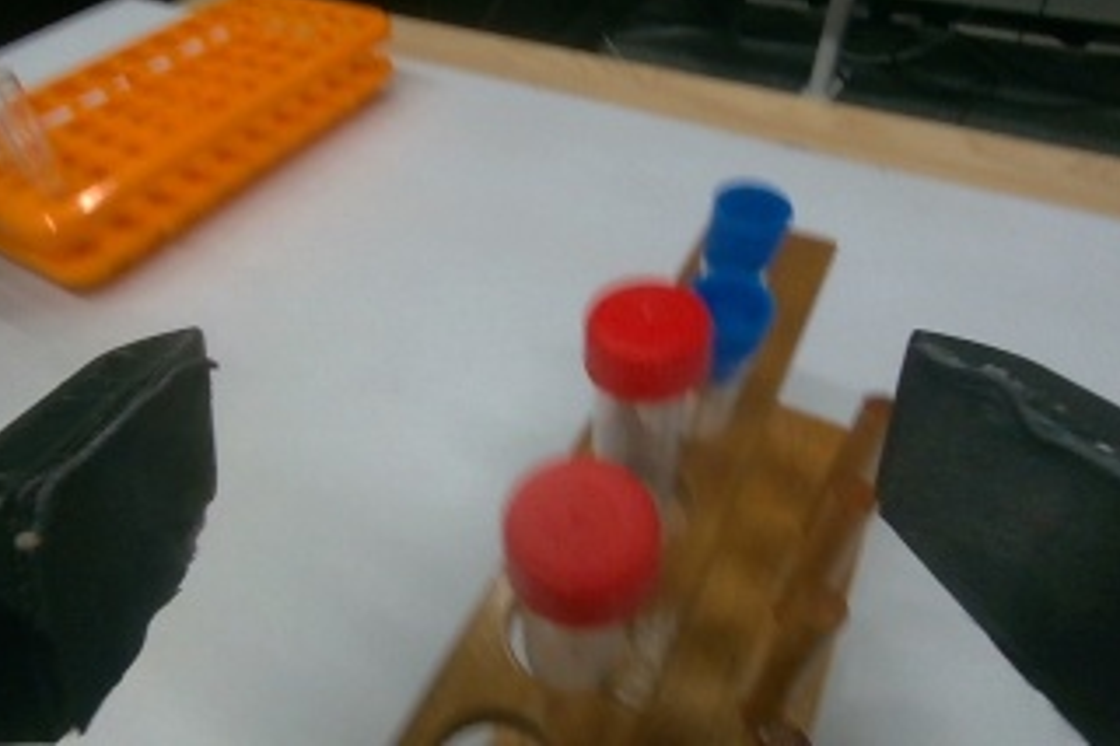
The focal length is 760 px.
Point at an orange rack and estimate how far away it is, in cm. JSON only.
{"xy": [176, 117], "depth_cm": 37.1}
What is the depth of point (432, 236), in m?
0.365
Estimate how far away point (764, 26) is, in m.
1.953
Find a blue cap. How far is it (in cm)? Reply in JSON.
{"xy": [733, 292], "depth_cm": 14.3}
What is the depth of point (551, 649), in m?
0.113
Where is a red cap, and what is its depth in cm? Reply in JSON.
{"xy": [579, 513], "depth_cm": 9.9}
